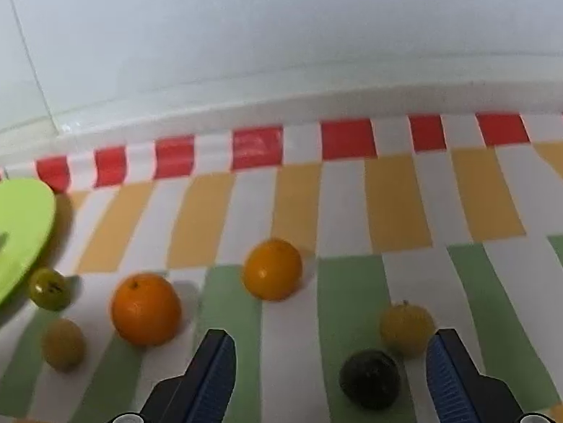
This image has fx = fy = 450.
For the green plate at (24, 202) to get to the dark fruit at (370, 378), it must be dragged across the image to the right.
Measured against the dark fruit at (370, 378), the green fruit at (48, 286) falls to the left in the image.
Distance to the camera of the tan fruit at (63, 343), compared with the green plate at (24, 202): closer.
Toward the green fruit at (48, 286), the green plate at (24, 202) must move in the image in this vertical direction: down.
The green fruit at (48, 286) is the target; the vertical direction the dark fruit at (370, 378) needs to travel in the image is up.
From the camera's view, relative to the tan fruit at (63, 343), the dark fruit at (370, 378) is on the right.
